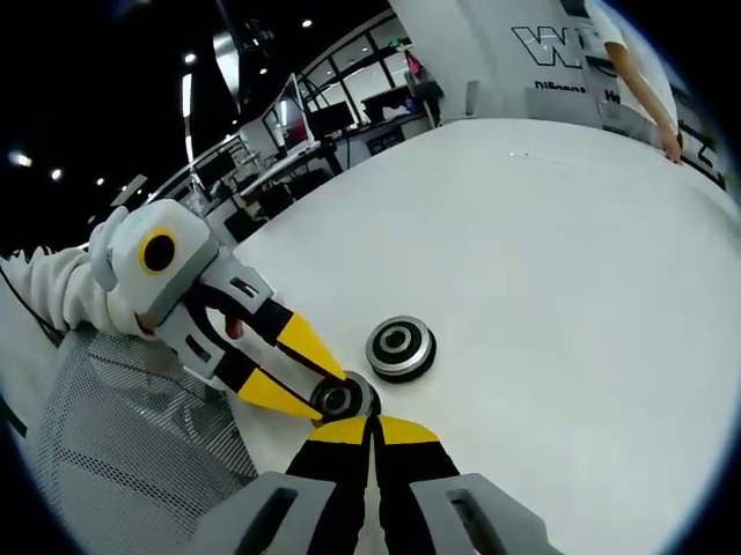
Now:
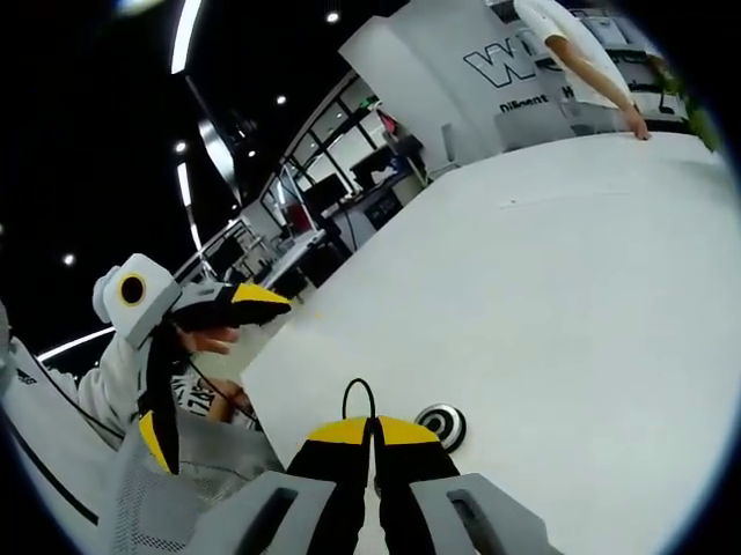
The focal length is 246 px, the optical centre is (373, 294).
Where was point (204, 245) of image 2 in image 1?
[196, 158]
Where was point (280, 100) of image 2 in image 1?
[306, 23]
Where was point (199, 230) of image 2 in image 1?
[194, 142]
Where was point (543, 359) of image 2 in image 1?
[538, 298]
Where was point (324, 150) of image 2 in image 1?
[340, 80]
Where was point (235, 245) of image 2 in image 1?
[228, 160]
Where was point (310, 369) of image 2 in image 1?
[271, 271]
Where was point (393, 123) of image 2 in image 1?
[418, 66]
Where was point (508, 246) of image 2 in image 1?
[513, 187]
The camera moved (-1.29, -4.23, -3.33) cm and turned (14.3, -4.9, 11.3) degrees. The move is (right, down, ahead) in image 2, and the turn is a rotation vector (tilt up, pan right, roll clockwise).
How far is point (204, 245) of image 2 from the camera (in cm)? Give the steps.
Same point in image 1: (196, 158)
Lens distortion: too large to triangulate
Depth by eye ≈ 325.7 cm
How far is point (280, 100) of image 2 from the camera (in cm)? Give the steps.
Same point in image 1: (306, 23)
Lens distortion: too large to triangulate
Depth by eye ≈ 220.9 cm
